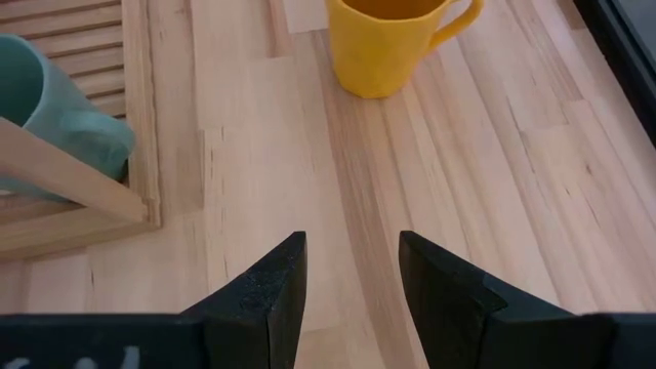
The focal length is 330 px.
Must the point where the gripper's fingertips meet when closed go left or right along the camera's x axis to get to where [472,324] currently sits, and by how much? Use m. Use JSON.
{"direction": "right", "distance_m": 0.018}

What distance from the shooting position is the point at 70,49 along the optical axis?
0.316m

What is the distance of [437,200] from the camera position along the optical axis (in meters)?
0.269

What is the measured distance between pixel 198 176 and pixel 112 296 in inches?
4.26

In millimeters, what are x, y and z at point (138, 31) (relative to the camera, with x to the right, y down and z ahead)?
(-174, -146, 308)

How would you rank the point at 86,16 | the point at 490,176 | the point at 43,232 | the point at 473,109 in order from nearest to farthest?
the point at 43,232
the point at 490,176
the point at 473,109
the point at 86,16

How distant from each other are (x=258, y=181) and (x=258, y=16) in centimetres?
17.7

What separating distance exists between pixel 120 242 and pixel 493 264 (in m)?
0.288

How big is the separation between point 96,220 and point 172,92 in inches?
5.13

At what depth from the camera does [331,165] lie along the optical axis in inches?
10.97

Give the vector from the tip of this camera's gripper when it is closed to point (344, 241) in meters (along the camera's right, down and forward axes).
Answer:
(0.005, 0.024, 0.148)

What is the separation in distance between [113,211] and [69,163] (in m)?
0.051

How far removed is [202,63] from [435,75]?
0.719 ft

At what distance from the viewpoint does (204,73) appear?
309mm

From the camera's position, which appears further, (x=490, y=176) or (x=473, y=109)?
(x=473, y=109)

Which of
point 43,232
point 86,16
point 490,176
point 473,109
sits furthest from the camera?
point 86,16

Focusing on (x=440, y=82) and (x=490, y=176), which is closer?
(x=490, y=176)

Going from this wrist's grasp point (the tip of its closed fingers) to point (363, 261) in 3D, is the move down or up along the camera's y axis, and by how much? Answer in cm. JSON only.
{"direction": "down", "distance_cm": 3.9}

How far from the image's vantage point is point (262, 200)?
0.268 meters

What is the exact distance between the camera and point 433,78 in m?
0.309

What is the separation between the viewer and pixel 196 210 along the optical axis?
0.265m

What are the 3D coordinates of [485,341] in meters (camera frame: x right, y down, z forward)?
(0.029, 0.028, 0.060)

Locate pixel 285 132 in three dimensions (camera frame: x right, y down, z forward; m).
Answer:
(-0.034, -0.047, 0.289)

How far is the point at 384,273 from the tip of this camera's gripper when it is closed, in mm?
152

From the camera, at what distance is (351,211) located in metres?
0.266

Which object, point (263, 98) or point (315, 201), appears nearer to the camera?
point (315, 201)

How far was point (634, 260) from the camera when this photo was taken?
0.254 metres
